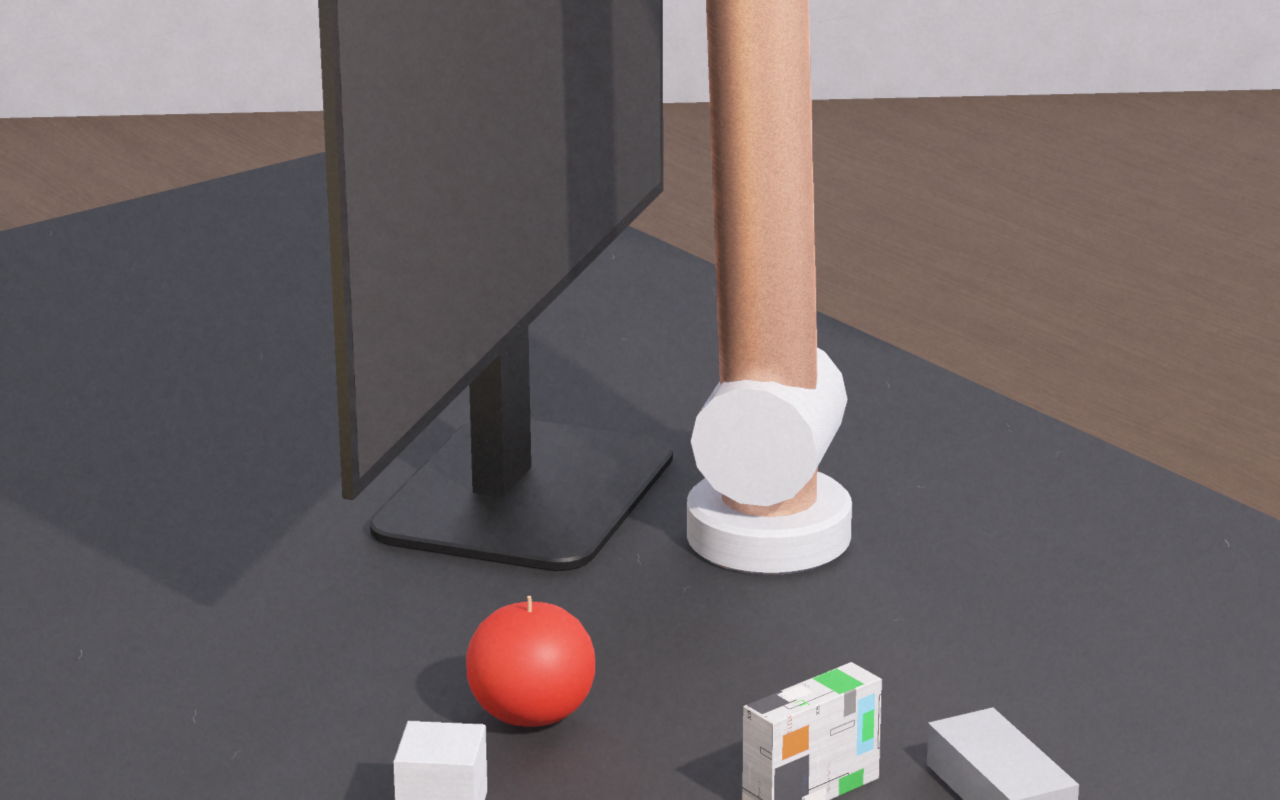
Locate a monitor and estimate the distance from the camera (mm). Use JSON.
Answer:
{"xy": [475, 247], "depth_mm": 2131}

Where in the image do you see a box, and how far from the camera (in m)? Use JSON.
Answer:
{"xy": [813, 737], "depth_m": 1.879}

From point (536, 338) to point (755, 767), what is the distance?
30.19 inches

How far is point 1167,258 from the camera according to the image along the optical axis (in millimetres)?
4451

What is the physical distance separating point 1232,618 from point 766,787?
0.42 meters

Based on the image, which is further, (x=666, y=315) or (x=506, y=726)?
(x=666, y=315)

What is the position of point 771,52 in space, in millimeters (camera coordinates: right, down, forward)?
(87, -229, 2056)

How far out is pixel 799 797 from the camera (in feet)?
6.20

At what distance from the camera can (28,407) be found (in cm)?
245.6

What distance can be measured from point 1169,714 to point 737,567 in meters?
0.34

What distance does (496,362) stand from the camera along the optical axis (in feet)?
7.34

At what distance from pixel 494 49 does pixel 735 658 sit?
0.44 metres

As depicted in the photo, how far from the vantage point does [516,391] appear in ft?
7.46

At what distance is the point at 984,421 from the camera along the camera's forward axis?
2.42 m

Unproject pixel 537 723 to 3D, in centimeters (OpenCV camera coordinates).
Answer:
(-6.5, 20.4, 197.2)

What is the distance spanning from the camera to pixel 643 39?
2.41m

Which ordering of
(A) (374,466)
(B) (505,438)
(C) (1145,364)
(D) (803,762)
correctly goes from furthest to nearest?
(C) (1145,364)
(B) (505,438)
(A) (374,466)
(D) (803,762)

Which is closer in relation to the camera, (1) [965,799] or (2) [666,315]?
(1) [965,799]

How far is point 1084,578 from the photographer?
2.18m
